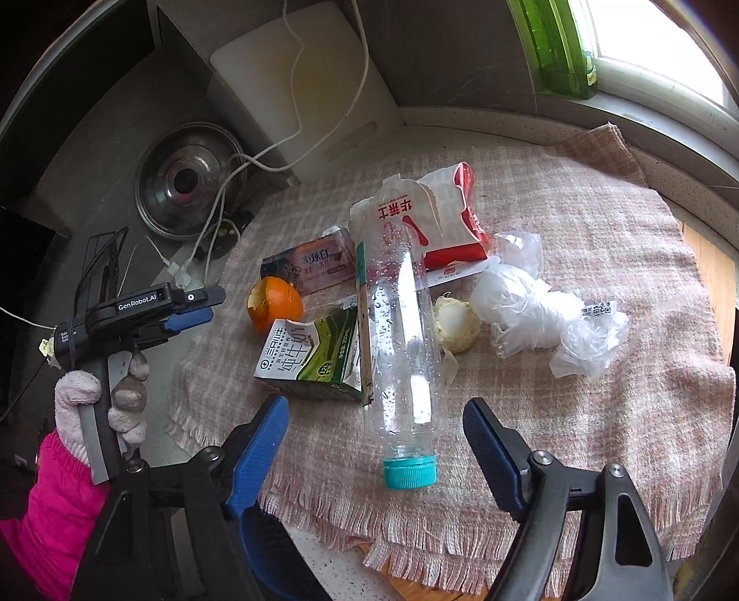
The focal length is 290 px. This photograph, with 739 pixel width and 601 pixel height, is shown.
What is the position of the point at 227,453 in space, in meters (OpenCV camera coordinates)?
(-0.045, 0.041, 0.072)

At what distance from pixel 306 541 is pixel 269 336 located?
0.195 meters

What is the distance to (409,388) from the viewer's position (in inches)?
6.10

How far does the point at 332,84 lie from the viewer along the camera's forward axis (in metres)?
0.400

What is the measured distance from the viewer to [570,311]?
0.473ft

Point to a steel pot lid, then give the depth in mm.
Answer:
(190, 180), 505 mm

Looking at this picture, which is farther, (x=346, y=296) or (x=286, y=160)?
(x=286, y=160)

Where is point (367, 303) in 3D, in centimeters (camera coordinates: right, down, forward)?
(-0.3, -1.1, 18.5)

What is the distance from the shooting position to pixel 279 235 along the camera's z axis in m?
0.445

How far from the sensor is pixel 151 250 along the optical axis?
0.572 meters

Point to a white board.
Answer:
(300, 79)

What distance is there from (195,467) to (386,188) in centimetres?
24.8

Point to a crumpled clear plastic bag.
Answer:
[541, 315]

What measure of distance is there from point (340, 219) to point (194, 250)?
0.324m

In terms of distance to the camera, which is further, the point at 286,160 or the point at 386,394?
the point at 286,160

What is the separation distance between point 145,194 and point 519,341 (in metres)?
0.792

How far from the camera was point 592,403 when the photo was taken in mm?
140

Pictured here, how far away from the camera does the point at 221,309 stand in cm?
40.5

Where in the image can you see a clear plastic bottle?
(404,333)

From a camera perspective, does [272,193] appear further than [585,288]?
Yes

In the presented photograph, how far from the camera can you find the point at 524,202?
0.260 metres
